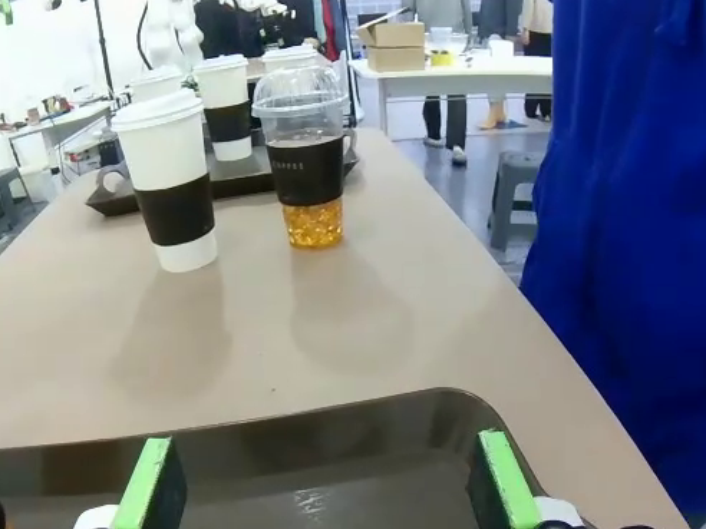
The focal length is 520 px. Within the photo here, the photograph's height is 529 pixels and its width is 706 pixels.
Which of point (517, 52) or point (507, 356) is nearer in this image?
point (507, 356)

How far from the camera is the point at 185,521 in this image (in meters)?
0.238

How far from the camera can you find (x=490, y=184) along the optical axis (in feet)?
10.588

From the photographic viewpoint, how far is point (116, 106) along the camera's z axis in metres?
2.513

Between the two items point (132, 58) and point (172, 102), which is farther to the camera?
point (132, 58)

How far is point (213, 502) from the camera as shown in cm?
24.9

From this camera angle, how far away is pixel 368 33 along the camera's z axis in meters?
1.776

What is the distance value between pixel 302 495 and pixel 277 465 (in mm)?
23

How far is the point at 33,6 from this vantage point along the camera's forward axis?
2113 mm

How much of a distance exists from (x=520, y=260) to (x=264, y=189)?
1.830 metres

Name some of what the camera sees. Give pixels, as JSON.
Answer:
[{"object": "clear dome-lidded cup", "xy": [306, 174]}]

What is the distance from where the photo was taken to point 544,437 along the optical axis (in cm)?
27.8

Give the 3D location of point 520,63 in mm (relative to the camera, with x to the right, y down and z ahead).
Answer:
(695, -840, 1985)

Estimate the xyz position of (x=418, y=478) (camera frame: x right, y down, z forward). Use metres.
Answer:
(0.035, 0.112, 0.258)

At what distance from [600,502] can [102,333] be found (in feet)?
1.304

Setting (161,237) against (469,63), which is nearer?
(161,237)

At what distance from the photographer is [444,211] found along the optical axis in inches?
23.20

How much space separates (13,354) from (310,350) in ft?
0.891
